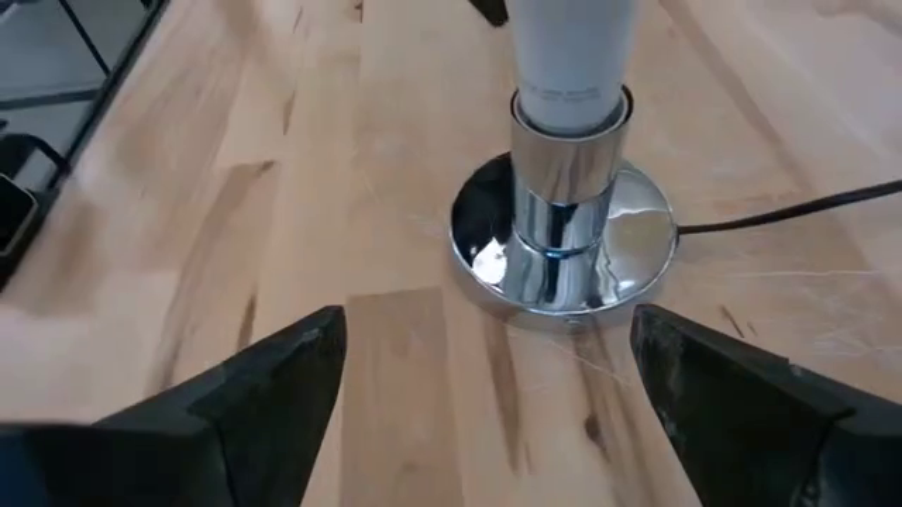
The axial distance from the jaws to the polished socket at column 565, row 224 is 8.2 cm.
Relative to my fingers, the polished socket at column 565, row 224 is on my right.
